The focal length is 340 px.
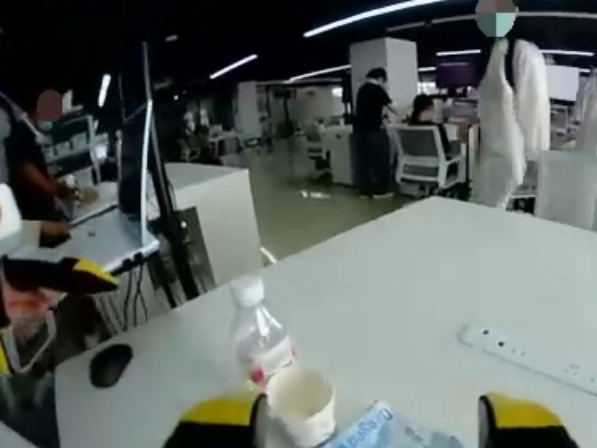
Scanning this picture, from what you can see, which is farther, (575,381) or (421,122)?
(421,122)

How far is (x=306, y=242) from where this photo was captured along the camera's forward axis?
9.040 feet

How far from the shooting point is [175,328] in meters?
0.567

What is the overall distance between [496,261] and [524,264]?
0.061 m

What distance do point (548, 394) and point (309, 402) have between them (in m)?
0.291

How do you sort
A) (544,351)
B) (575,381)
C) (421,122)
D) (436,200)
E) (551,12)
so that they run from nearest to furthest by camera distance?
(575,381)
(544,351)
(436,200)
(421,122)
(551,12)

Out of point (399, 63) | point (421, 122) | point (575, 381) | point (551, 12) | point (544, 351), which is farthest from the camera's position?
point (399, 63)

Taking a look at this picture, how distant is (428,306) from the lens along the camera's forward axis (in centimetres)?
51.7

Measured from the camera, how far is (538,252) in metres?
0.613

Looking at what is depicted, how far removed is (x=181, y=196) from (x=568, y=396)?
198.4cm

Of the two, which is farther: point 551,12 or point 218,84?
point 218,84

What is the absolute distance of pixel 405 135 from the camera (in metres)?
2.749

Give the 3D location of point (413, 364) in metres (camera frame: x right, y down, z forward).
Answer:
(0.149, 0.187, 0.399)

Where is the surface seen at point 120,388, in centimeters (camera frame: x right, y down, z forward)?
(-29.2, 24.1, 42.7)

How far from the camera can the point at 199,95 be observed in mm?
5348

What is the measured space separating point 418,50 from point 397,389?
628.4cm

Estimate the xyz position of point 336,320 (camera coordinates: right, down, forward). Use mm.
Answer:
(60, 156, 523)

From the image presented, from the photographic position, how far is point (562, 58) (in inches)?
146.46

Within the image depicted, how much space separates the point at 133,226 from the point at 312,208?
9.790 feet

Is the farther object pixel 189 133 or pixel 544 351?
pixel 189 133

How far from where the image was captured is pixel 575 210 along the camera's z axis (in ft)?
3.243

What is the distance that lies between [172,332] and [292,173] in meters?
4.968

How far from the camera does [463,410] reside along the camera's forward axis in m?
0.307
